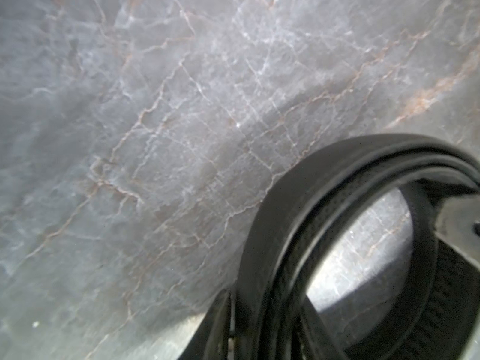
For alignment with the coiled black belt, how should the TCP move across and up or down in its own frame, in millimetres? You'd go 116 mm to the right and 42 mm down.
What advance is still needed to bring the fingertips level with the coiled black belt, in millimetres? Something like 15 mm.
